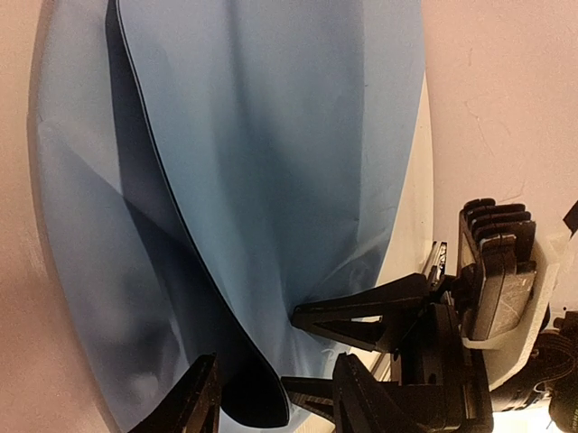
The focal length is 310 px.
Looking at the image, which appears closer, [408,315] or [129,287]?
[129,287]

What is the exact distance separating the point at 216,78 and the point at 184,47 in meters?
0.020

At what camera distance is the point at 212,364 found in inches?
3.37

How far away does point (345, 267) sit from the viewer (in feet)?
0.652

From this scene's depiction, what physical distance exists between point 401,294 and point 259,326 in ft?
0.265

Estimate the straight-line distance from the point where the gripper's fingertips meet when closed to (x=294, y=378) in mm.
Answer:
55

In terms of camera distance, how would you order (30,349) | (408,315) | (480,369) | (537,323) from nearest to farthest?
(30,349) < (537,323) < (480,369) < (408,315)

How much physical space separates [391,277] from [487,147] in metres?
0.447

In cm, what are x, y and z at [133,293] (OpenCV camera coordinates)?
(-5.1, 2.9, 9.6)

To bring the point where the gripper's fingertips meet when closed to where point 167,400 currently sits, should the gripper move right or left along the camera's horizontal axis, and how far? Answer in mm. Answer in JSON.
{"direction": "left", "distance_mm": 29}

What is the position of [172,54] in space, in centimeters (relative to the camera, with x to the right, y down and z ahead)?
(-4.0, -5.8, 9.9)

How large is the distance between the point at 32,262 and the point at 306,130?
0.148 m

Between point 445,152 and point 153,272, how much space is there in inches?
27.72

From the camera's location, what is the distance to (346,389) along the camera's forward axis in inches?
3.25

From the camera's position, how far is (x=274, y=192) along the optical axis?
0.157 m

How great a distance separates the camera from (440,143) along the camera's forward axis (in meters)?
0.640

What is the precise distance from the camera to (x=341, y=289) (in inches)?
7.73

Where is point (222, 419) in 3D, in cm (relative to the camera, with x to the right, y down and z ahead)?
(-3.0, 10.6, 12.9)

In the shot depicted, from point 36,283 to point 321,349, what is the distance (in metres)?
0.183

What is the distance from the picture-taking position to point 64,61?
70mm

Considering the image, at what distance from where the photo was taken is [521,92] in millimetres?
497

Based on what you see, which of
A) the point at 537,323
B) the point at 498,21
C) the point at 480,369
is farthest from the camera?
the point at 498,21

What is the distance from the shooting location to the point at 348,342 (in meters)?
0.185

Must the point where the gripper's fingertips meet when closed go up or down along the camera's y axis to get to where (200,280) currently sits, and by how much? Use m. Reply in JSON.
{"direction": "up", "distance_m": 0.024}

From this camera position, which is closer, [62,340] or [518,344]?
[62,340]

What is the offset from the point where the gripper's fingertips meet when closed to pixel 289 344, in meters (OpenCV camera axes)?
(0.005, 0.030, 0.084)

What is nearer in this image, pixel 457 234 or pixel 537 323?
pixel 537 323
